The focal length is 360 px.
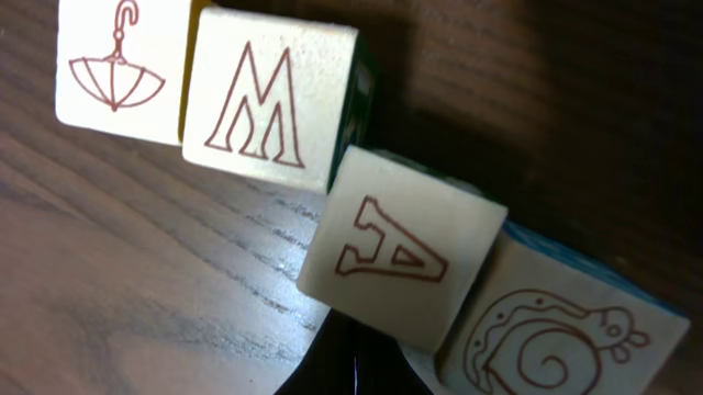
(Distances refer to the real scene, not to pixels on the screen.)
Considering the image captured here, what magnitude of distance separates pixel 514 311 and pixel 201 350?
9.5 centimetres

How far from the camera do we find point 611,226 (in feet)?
0.271

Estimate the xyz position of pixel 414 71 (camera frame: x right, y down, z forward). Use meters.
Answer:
(0.016, -0.030, 0.087)

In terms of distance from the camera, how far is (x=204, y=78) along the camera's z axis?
6.6 centimetres

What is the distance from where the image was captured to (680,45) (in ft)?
0.248

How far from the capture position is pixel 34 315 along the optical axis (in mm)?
124

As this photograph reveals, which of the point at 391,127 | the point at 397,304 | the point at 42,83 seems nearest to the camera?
the point at 397,304

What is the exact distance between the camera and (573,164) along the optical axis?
8.3cm

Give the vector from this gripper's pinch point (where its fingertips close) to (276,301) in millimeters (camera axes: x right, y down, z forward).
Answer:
(-21, -4, 9)

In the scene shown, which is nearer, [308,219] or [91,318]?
[308,219]

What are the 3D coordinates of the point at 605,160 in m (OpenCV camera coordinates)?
(0.059, -0.008, 0.081)

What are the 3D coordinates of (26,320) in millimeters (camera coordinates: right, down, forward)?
(-114, 44, 125)

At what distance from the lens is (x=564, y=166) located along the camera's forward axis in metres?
0.083

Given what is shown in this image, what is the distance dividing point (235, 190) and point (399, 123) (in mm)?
49

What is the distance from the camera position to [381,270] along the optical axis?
64 millimetres

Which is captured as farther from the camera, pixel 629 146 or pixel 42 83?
pixel 42 83

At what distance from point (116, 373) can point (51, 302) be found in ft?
0.111

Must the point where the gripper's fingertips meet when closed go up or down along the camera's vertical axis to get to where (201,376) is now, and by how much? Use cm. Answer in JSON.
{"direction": "down", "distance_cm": 2.3}

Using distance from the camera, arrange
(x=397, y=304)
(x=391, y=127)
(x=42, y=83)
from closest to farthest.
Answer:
(x=397, y=304) < (x=391, y=127) < (x=42, y=83)

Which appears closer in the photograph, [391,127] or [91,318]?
[391,127]

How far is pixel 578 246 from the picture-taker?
0.085 metres

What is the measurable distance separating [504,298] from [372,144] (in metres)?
0.048

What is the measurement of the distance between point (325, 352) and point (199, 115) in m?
0.050

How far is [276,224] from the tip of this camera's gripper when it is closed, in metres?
0.034

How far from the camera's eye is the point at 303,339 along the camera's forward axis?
10.3 centimetres

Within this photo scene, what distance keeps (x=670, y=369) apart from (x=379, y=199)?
85 millimetres

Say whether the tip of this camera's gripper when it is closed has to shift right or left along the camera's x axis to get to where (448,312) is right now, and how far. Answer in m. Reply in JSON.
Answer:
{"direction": "right", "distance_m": 0.018}
